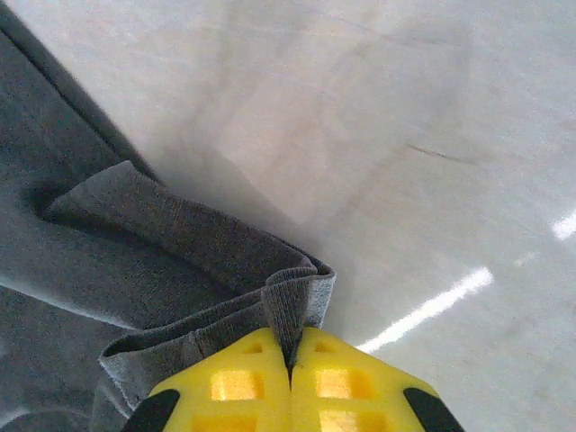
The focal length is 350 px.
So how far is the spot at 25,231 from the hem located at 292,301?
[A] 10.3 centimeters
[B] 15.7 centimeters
A

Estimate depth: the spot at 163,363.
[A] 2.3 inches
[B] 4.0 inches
B

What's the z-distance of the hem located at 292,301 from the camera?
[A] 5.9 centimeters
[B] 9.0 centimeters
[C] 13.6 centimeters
B

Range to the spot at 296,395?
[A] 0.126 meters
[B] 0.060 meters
B

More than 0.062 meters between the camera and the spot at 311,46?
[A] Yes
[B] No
A

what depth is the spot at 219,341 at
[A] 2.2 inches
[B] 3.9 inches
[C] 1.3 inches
B

